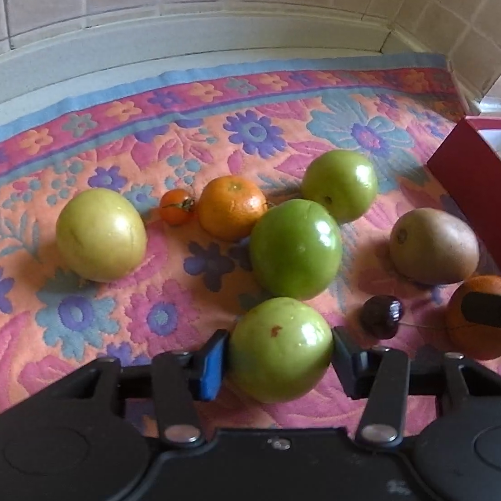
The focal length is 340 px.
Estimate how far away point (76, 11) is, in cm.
19.9
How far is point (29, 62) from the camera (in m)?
0.199
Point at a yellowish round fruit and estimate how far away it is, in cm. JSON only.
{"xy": [101, 234], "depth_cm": 14.0}
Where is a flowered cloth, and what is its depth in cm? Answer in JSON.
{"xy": [53, 323], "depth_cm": 14.6}
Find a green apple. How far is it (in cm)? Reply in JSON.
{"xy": [279, 345], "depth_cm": 12.4}
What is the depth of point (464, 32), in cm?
34.6
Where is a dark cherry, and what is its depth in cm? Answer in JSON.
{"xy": [382, 316], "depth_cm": 18.6}
